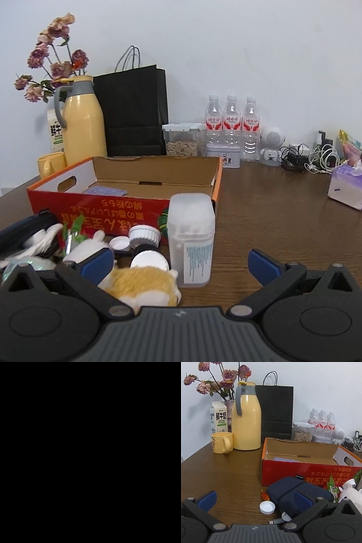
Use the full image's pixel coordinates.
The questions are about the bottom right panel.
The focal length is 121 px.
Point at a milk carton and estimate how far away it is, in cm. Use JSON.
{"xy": [219, 417], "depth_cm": 56.5}
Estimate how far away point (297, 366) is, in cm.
55.4
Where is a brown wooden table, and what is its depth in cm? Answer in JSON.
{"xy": [223, 469], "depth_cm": 37.1}
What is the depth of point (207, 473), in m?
0.350
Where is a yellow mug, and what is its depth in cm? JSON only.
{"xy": [222, 443], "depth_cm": 47.5}
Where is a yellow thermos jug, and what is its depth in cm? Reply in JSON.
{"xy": [246, 417], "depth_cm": 48.3}
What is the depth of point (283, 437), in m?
0.640
